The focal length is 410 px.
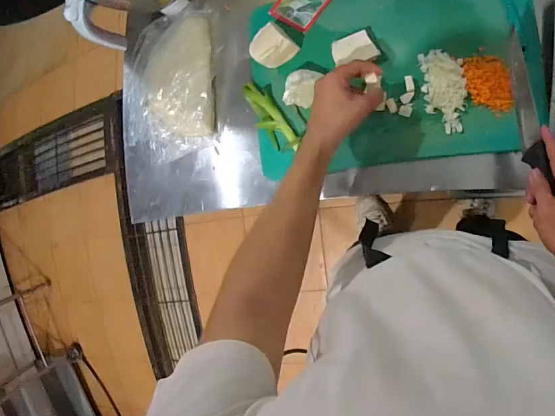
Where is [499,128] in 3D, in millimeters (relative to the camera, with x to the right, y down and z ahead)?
(318, -130, 545)

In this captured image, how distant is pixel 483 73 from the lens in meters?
0.53

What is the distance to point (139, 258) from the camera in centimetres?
190.0

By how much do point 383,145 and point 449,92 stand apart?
12.8 centimetres

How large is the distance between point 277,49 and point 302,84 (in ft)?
0.22

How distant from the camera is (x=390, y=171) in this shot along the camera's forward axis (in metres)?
1.37

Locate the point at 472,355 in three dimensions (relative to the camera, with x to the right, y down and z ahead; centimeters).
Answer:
(12.5, 9.6, 23.4)

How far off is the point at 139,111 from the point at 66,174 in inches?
69.47

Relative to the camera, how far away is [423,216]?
142.8 centimetres

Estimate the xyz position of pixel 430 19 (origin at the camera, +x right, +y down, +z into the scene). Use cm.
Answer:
(20.8, -29.8, 55.8)

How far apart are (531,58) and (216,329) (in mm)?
568

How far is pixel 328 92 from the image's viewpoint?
0.52 metres

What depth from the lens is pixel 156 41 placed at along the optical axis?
2.331 feet

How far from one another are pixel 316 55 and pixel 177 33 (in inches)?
10.63

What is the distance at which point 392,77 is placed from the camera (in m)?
0.59

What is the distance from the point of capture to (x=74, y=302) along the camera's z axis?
2150mm

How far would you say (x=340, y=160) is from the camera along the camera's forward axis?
631 millimetres

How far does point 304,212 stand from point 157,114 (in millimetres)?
406
